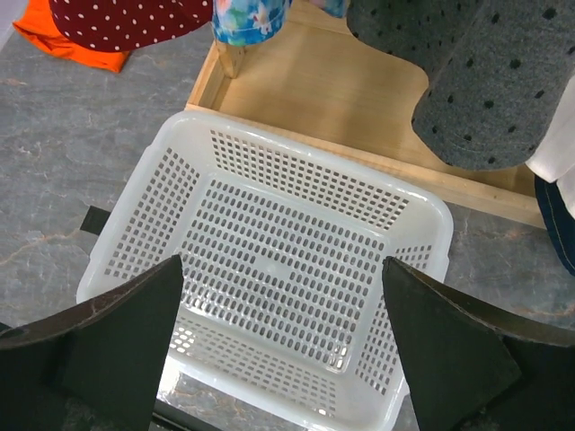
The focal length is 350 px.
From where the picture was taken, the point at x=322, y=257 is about 46.3 centimetres away.
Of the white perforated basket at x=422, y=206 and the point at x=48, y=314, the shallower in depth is the white perforated basket at x=422, y=206.
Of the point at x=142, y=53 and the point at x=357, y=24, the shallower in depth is the point at x=357, y=24.
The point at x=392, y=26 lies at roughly 26.0 centimetres from the camera.
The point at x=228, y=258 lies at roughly 46.9 centimetres from the camera.
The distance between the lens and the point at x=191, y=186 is 47.6 centimetres.
